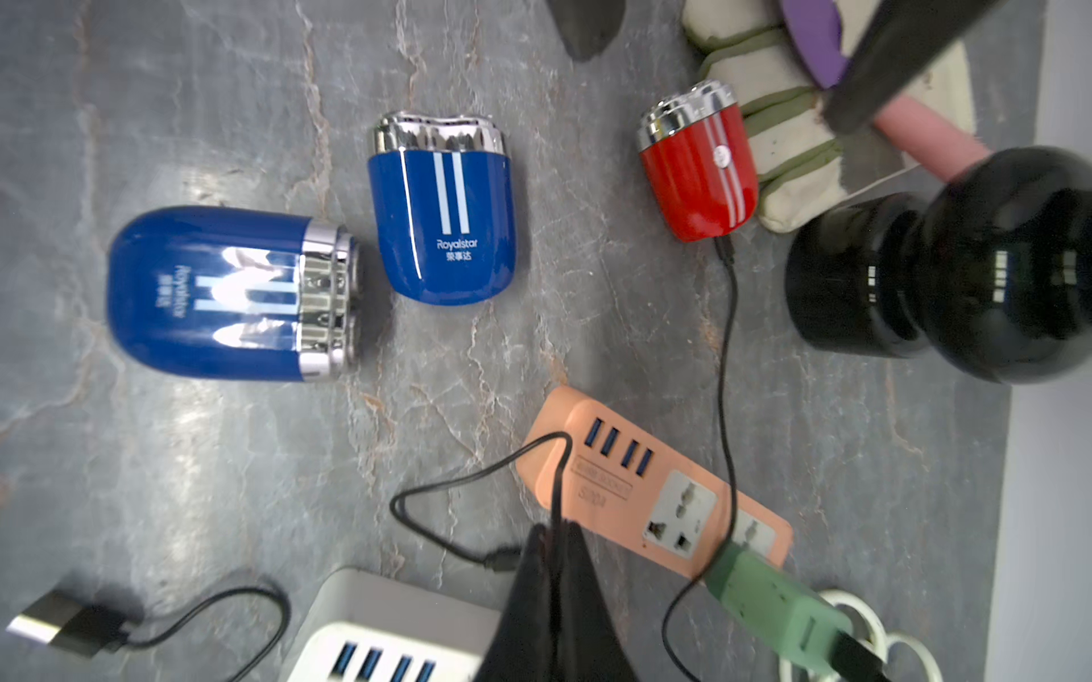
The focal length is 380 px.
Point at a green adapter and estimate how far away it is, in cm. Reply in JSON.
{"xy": [774, 601], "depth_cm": 16.5}
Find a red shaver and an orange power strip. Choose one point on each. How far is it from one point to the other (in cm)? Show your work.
Red shaver: pixel (700, 177), depth ≈ 18.6 cm
Orange power strip: pixel (650, 491), depth ≈ 18.4 cm
Gap across the image ≈ 14.4 cm
Depth gap = 18.6 − 18.4 = 0.2 cm
Distance = √(gap across the image² + depth gap²) = √(14.4² + 0.2²) = 14.4 cm
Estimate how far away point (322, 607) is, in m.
0.152
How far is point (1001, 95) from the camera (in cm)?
33.4
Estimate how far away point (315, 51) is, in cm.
15.6
